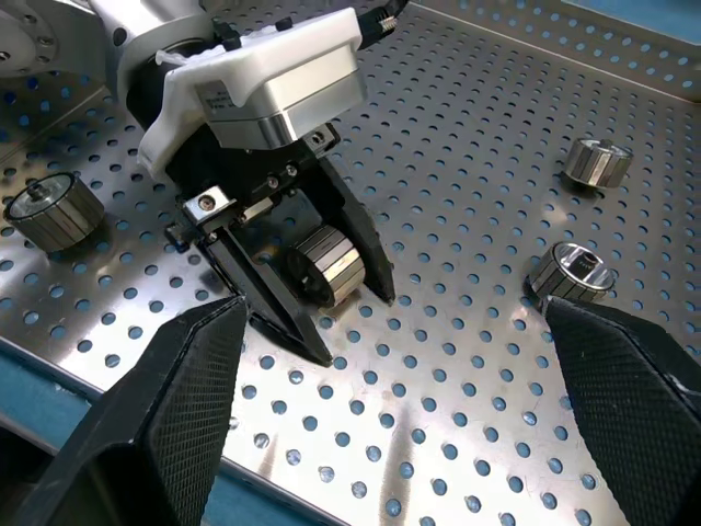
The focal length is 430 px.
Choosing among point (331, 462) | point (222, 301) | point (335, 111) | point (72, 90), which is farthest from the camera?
point (72, 90)

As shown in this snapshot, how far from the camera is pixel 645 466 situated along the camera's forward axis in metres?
0.068

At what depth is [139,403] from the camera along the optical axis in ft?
0.201

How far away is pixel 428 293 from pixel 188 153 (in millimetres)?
137

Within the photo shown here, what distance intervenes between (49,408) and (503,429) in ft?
0.653

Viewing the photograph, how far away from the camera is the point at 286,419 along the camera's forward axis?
0.185 meters

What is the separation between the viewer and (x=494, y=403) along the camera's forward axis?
206 millimetres

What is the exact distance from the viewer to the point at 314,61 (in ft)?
0.400

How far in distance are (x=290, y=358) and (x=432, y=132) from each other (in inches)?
7.49

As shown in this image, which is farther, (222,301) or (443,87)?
(443,87)

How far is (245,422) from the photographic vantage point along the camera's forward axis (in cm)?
18.2

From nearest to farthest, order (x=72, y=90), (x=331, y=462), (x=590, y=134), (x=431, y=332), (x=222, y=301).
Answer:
(x=222, y=301)
(x=331, y=462)
(x=431, y=332)
(x=72, y=90)
(x=590, y=134)

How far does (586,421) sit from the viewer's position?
85mm

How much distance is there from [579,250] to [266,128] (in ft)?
0.604

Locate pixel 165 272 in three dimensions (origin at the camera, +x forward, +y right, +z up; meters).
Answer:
(0.216, -0.089, -0.004)

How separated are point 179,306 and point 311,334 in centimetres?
6.6

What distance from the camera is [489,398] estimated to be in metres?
0.205

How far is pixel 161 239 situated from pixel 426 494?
0.577 feet

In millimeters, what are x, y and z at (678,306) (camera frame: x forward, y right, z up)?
(246, 193, -24)

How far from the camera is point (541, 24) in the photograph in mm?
374

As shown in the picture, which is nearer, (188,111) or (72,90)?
(188,111)

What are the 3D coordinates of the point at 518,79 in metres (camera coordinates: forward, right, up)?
(0.350, 0.142, 0.151)

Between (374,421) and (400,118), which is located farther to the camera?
(400,118)
